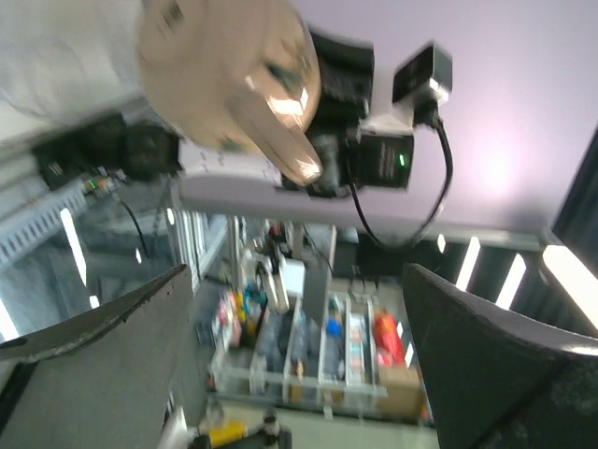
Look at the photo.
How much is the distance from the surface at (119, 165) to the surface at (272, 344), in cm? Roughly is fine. ~381 cm
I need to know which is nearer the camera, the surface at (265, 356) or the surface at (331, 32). The surface at (331, 32)
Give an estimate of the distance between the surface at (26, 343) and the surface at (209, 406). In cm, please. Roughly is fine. ~446 cm
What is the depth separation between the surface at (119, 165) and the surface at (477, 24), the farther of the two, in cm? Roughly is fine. ~13 cm
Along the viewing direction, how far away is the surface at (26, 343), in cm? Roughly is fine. ~7 cm
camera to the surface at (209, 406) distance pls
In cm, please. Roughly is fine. ~396 cm
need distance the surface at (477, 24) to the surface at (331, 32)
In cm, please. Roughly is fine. ~27 cm
